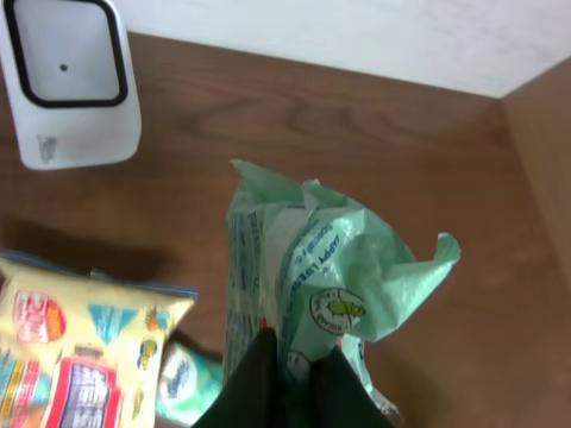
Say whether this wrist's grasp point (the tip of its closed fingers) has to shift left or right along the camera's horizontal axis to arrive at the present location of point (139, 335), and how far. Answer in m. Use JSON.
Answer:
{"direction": "left", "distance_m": 0.097}

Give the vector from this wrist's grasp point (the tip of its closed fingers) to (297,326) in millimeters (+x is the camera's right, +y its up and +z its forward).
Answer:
(3, 11, -16)

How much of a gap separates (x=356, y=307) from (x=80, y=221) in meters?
0.309

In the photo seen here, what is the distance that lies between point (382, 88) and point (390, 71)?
31mm

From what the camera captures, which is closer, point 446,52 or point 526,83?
point 446,52

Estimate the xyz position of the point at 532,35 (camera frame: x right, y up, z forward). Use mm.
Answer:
(385, 279, 594)

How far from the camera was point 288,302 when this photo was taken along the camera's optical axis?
8.2 cm

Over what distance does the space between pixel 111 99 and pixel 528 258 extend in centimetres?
70.9

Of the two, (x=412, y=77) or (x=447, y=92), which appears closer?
(x=412, y=77)

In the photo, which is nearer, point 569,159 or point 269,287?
point 269,287

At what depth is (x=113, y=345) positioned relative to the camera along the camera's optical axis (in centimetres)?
25.3

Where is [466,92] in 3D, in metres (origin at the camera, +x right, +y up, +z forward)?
(0.351, 0.236, 0.741)

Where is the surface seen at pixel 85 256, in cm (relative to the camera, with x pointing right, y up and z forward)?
(-16.5, -3.5, 31.8)

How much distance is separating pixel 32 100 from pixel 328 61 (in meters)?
0.383

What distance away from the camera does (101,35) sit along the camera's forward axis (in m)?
0.296

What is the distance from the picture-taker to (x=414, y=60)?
1.925 ft

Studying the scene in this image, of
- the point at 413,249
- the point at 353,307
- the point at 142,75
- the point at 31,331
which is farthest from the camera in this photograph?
the point at 413,249

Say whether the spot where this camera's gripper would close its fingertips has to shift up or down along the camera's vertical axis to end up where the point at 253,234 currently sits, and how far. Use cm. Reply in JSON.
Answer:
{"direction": "up", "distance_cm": 2.8}

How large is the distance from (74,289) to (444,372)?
0.447 metres

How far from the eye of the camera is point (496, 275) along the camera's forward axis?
0.618 m

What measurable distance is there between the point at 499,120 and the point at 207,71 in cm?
62.9

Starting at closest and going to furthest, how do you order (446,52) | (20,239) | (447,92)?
(20,239) → (446,52) → (447,92)

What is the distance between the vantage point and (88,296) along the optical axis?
0.850ft

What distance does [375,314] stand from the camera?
0.084 m

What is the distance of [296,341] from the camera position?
0.079 meters

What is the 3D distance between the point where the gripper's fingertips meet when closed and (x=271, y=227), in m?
0.031

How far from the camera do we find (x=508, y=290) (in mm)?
624
